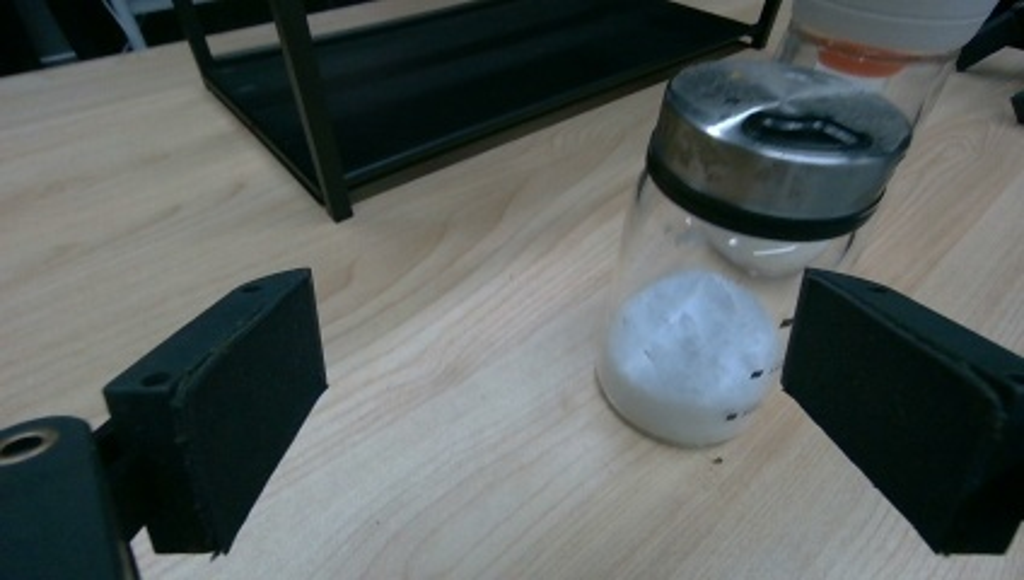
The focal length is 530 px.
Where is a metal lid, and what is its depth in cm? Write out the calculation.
Pixel: (781, 143)
Endpoints: (660, 114), (886, 184)
Span in the image = √((886 − 660)² + (184 − 114)²) = 237 px
Physical span ≈ 4.5 cm
Depth = focal length × physical span ÷ span in the image = 530 × 4.5 ÷ 237 = 10.1 cm
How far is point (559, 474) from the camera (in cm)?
14.5
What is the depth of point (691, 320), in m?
0.125
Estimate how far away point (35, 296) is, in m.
0.190
